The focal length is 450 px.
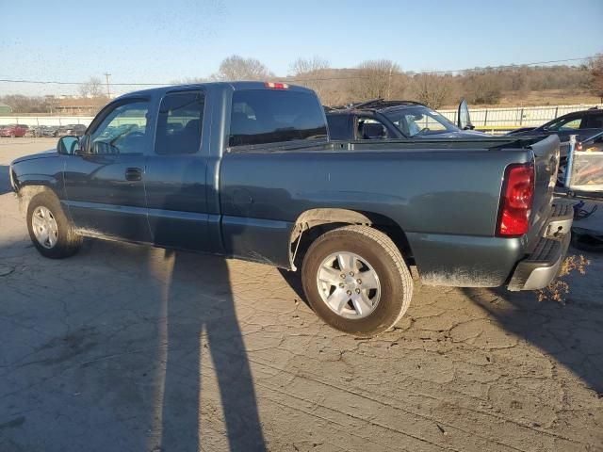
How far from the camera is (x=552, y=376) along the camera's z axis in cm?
287

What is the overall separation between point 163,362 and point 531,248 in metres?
2.67

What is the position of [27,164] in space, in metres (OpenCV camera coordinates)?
(-3.31, -0.75, 5.41)

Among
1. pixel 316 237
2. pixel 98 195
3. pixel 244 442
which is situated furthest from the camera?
pixel 98 195

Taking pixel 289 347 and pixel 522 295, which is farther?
pixel 522 295

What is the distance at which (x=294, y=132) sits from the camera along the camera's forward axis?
14.8 ft

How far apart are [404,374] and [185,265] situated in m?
2.96

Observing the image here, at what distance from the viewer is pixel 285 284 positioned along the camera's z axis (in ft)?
14.9

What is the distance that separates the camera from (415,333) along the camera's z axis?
11.5ft

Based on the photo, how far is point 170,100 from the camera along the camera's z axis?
4.18 m

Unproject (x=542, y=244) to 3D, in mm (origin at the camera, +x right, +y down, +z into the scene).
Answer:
(1750, 134, 3254)

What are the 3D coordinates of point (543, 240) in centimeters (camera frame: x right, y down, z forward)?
(181, 11, 335)

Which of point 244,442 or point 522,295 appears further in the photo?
point 522,295

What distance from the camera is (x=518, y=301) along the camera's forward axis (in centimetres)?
396

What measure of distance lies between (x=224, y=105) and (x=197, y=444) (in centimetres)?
265

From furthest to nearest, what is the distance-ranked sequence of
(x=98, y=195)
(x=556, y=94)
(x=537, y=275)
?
(x=556, y=94)
(x=98, y=195)
(x=537, y=275)

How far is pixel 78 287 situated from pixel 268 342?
2319 millimetres

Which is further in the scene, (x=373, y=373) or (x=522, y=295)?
(x=522, y=295)

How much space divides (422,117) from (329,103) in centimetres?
3787

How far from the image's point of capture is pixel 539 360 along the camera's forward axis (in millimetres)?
3061

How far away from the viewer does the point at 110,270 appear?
5.01 metres

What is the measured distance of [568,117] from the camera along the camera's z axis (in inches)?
455

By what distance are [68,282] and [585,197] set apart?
7.13m
